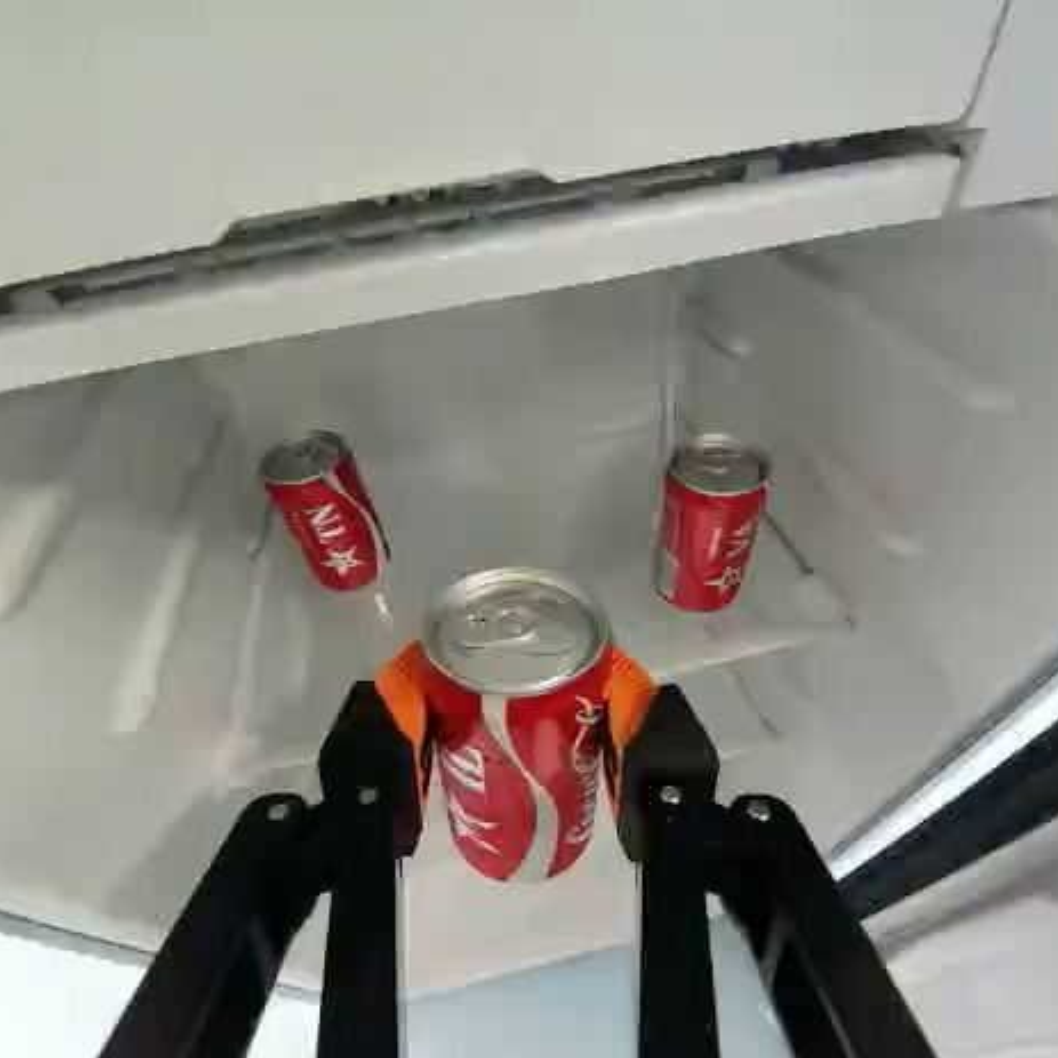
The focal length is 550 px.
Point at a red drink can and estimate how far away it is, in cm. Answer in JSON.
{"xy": [515, 640], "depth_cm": 15.6}
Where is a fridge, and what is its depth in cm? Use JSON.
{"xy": [901, 245], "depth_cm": 24.0}
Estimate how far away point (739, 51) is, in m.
0.130
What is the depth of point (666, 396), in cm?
50.5
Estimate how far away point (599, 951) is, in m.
0.561
